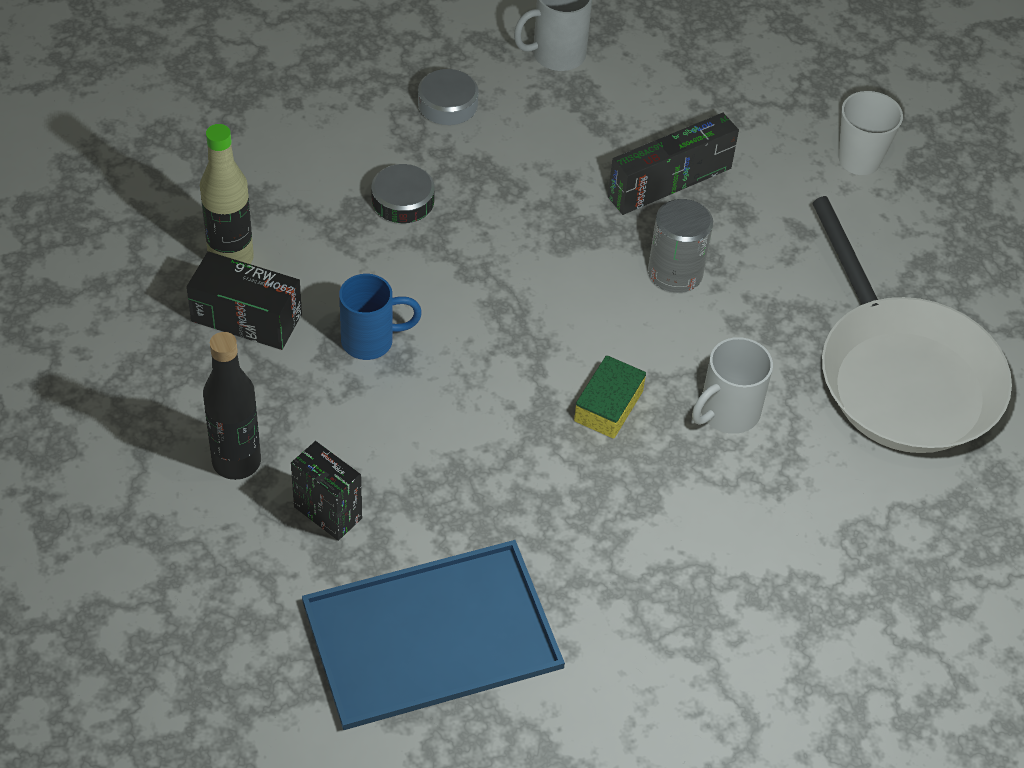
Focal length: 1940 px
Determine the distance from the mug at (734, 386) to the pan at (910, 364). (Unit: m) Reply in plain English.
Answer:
~0.3 m
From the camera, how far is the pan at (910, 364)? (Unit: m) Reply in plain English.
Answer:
Looks like 2.5 m.
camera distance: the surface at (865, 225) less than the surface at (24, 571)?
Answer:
No
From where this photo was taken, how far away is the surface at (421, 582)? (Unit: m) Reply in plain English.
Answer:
It's about 2.3 m away.
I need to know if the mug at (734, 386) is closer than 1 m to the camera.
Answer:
No
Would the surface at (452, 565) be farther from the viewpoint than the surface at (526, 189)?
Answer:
No
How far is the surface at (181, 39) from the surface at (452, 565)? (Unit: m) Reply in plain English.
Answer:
About 1.0 m apart.
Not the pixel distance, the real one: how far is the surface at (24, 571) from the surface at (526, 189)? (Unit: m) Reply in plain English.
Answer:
Around 0.9 m.
